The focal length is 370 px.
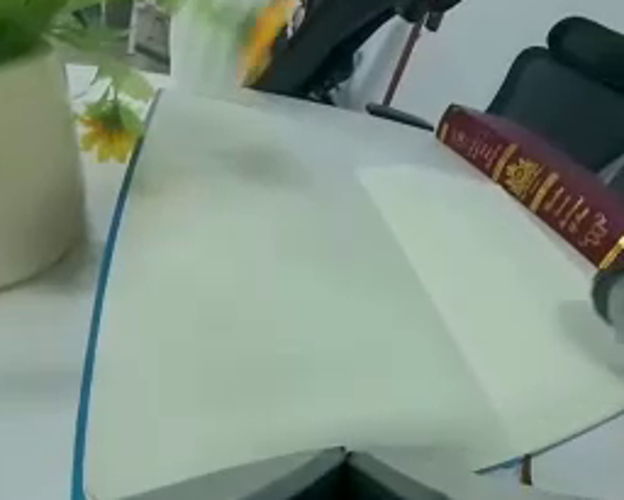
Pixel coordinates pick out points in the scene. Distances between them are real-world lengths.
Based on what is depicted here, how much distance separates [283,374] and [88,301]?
80 millimetres

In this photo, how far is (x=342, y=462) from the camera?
9.7 cm

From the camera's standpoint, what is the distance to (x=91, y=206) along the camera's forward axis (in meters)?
0.171

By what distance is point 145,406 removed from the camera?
0.109 metres

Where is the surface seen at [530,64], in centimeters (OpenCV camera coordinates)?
(69.6, -61.6, 99.9)

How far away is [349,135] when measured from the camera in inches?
13.93

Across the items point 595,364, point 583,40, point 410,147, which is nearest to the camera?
point 595,364

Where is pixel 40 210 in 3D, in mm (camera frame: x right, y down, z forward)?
(-99, -14, 119)

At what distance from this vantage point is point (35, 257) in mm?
124

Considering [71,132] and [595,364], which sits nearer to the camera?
[71,132]

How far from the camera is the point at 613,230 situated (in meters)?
0.271

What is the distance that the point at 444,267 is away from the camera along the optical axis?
216mm

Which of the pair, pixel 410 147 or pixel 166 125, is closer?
pixel 166 125

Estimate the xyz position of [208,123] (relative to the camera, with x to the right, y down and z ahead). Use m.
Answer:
(-0.083, -0.100, 0.280)

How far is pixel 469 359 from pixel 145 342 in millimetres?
140

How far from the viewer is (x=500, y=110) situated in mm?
1089

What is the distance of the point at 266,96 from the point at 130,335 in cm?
31.5

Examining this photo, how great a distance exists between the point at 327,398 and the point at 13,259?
0.125 meters

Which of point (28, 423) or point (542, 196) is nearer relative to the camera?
point (28, 423)

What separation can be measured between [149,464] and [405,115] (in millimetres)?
1161

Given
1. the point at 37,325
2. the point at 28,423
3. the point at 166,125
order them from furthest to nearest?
the point at 166,125 > the point at 37,325 > the point at 28,423

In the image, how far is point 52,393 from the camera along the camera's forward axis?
102 mm

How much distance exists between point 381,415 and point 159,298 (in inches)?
3.81
